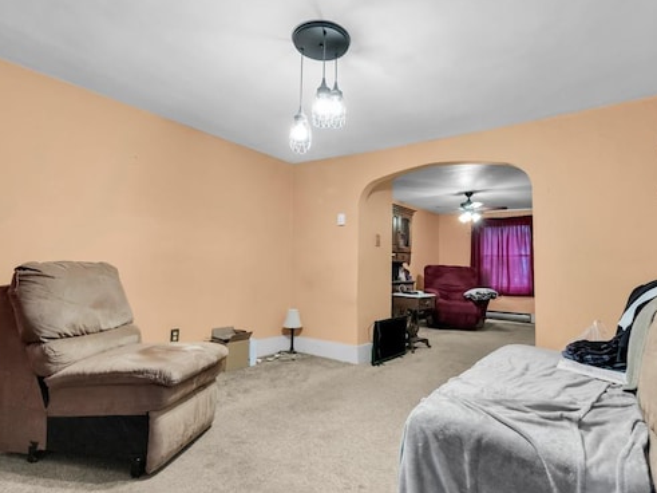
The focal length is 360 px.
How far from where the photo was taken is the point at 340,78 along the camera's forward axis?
2438mm

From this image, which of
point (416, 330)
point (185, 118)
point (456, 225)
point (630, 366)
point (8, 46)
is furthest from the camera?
point (456, 225)

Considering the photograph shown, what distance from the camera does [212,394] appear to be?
7.25 feet

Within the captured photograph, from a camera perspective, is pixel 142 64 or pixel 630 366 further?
pixel 142 64

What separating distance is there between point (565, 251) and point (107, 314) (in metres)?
3.30

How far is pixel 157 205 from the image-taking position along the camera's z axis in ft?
10.5

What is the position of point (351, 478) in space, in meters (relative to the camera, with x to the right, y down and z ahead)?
(0.11, 1.10, 1.72)

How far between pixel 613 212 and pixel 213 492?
10.4 ft

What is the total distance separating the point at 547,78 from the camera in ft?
7.75

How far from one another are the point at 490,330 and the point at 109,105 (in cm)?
611

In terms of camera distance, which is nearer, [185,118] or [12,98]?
[12,98]

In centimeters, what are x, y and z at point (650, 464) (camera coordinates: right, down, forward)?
(81, 55, 89)

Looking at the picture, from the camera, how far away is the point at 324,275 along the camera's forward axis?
4.26m

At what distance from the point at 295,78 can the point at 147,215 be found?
1.70 m

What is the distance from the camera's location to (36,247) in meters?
2.54

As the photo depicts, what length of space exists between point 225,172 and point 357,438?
279 centimetres

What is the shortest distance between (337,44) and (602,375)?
2066 mm

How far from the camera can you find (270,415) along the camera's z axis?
96.0 inches

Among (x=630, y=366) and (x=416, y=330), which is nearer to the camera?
(x=630, y=366)

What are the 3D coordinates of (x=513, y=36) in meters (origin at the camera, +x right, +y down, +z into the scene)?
(1.01, -1.14, 1.95)

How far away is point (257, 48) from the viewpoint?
2127 mm

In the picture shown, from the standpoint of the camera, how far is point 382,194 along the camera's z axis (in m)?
4.48

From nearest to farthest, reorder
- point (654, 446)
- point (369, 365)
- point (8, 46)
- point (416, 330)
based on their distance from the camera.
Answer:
point (654, 446), point (8, 46), point (369, 365), point (416, 330)
